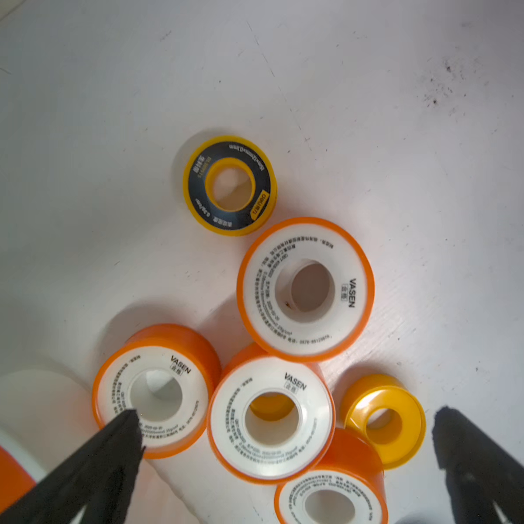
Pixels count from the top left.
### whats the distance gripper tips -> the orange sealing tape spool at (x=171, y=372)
Approx. 11.3 centimeters

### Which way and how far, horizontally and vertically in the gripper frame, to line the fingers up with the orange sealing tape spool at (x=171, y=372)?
Left by 7.6 centimeters / down by 4.9 centimeters

